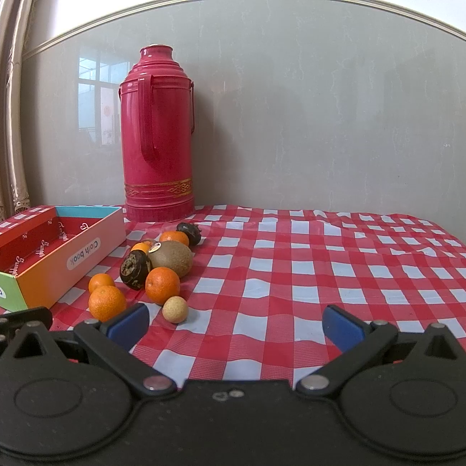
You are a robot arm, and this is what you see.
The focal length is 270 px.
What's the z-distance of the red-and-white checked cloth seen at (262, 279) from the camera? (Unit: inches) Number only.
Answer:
12.8
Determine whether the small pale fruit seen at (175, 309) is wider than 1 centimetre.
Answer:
yes
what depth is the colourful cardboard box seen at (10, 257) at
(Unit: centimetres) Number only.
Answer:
31.9
